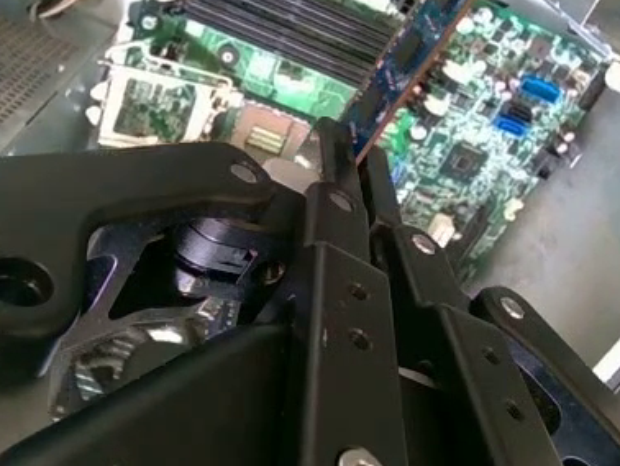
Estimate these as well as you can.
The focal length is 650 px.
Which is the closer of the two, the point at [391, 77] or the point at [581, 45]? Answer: point at [391, 77]
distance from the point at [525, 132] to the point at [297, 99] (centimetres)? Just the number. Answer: 13.0
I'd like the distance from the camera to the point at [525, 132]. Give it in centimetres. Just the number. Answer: 36.1
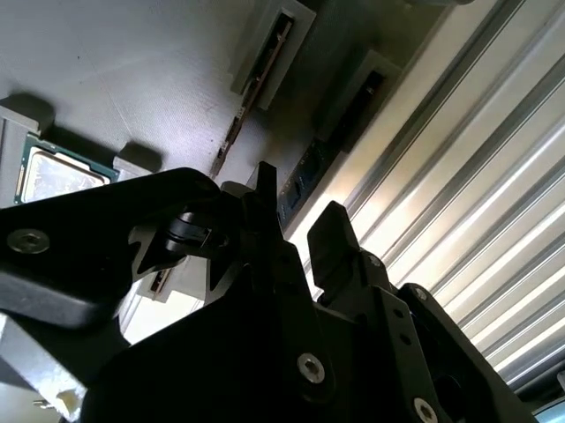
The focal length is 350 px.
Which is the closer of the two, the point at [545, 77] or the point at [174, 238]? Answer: point at [174, 238]
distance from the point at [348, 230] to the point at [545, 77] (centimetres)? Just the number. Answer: 11.2
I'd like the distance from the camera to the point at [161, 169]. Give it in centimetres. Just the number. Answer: 15.5
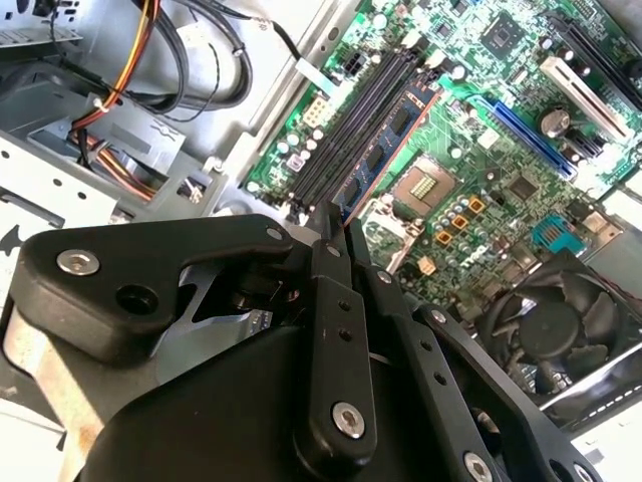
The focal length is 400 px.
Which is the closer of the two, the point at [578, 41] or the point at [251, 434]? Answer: point at [251, 434]
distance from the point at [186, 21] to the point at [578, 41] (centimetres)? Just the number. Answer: 26.2
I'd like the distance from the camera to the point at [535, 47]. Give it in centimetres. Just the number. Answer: 26.7
